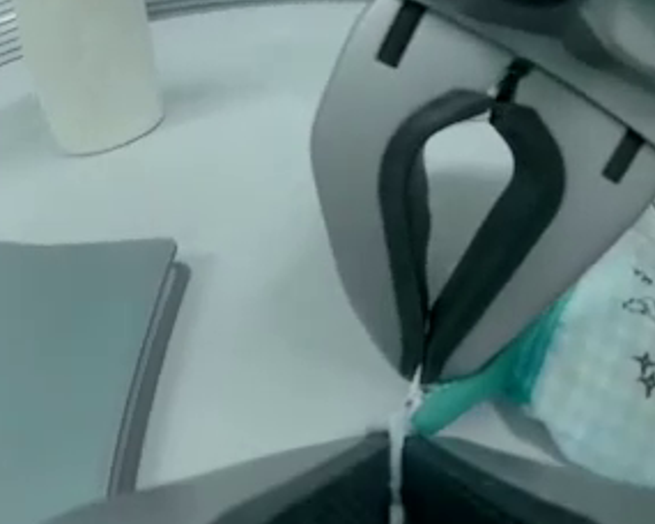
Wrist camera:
Query: Guess how far the surface at (132, 424) is from the lens. Reply in plain English.
Result: 106 mm, roughly.
Query: Estimate the distance between the camera and the surface at (559, 31). Reply in plain English.
Result: Around 68 mm.
Query: is the surface at (447, 1) closer than 200 mm to the camera
Result: yep
Query: Compare the depth of the surface at (646, 465) and the surface at (116, 182). Which is farther? Reply in plain English.
Result: Farther: the surface at (116, 182)
Query: Looking at this photo, what's the depth of the surface at (649, 171)? Reply in plain English.
Result: Looks like 77 mm.
Query: Tell me if the surface at (582, 412) is beyond 200 mm from the camera.
Result: nope
